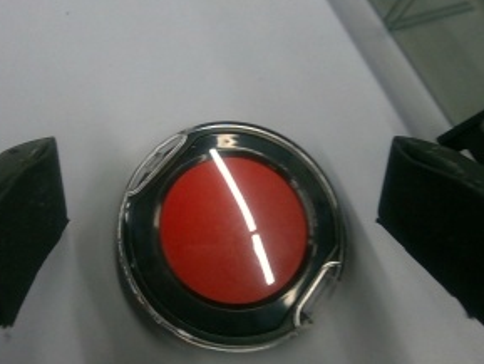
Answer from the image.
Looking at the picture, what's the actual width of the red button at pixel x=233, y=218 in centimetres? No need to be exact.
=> roughly 4cm
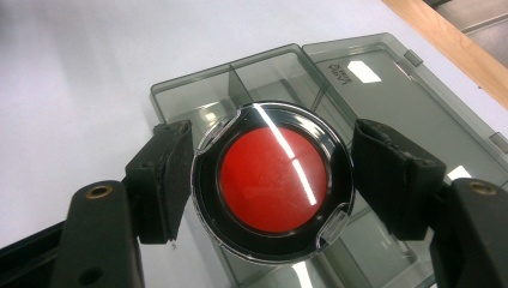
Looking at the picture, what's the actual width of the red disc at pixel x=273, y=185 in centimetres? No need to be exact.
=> roughly 3cm
